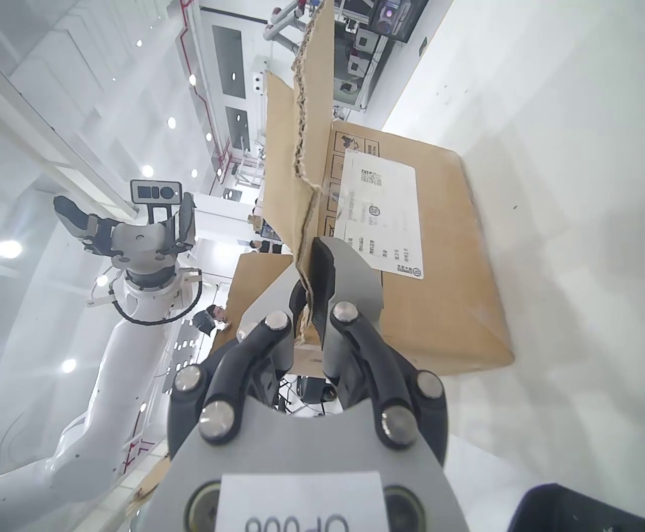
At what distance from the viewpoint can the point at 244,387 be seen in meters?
0.066

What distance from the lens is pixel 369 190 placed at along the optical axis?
20.7 centimetres

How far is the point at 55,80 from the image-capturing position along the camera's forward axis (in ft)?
7.305

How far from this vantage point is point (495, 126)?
22.5 centimetres

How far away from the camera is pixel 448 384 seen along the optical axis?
0.227 metres

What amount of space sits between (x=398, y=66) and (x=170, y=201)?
297.4cm

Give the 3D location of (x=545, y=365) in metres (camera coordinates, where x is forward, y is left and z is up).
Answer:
(0.145, -0.154, -0.068)

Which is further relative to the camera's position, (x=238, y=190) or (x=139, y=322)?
(x=238, y=190)

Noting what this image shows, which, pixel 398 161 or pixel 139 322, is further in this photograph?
pixel 139 322

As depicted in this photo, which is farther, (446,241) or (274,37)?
(274,37)

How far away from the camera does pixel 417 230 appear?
19.9cm

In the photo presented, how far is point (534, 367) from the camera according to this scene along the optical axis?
0.498 feet

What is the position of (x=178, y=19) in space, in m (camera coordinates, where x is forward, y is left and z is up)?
(3.621, 2.121, 3.941)

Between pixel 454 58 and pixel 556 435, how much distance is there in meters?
0.434

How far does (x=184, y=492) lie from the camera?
0.048 meters

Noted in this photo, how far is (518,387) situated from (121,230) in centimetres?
41.0
